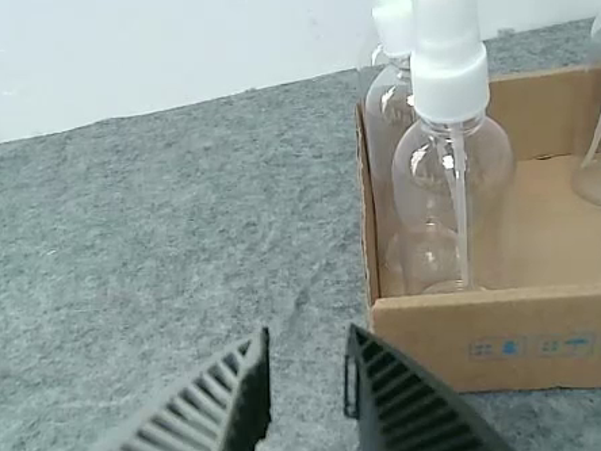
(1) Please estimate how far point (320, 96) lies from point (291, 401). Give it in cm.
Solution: I'd say 26.3 centimetres.
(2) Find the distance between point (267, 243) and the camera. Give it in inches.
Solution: About 14.3 inches.
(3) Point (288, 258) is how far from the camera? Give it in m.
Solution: 0.349 metres, roughly.
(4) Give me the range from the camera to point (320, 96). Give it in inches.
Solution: Close to 18.5 inches.
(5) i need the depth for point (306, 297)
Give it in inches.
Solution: The depth is 12.7 inches.
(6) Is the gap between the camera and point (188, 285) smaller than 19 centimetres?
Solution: No.
